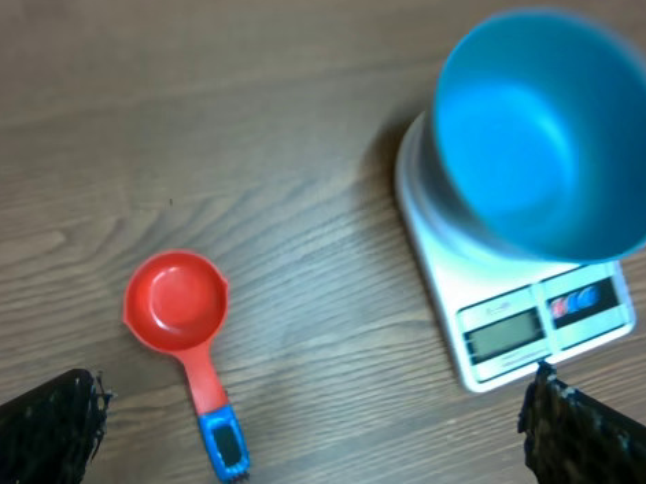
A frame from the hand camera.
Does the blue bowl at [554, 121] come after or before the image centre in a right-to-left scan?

before

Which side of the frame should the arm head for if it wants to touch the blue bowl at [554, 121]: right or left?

right

